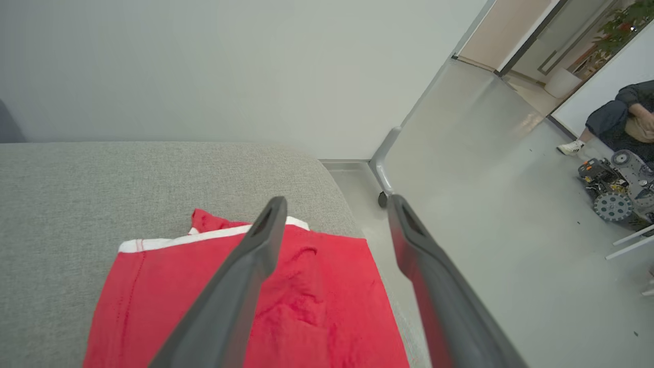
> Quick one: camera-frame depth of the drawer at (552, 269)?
I can't spot any drawer.
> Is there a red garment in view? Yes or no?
yes
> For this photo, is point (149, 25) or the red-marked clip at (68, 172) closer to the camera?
I'd need a view that shows the red-marked clip, and this one doesn't.
